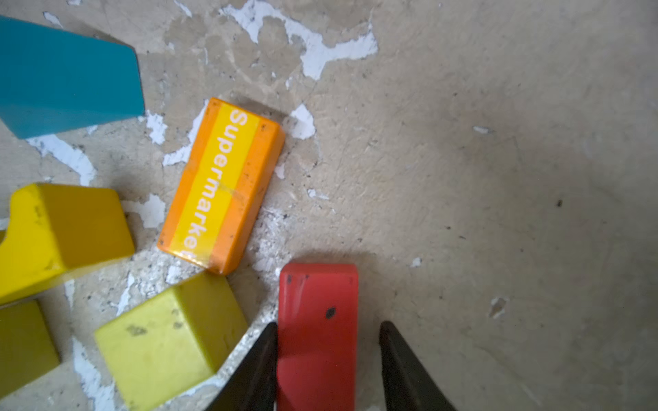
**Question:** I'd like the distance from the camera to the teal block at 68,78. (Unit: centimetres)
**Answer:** The depth is 8.7 cm.

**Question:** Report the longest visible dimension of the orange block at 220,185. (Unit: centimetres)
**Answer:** It's 5.7 cm long.

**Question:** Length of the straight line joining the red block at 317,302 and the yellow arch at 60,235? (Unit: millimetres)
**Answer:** Straight line: 88 mm.

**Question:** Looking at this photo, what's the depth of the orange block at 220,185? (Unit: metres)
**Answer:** Estimated at 0.087 m.

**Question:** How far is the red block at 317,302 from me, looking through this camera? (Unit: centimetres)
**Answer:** It's roughly 8.4 cm from the lens.

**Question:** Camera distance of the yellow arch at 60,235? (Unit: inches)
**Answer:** It's about 3.0 in away.

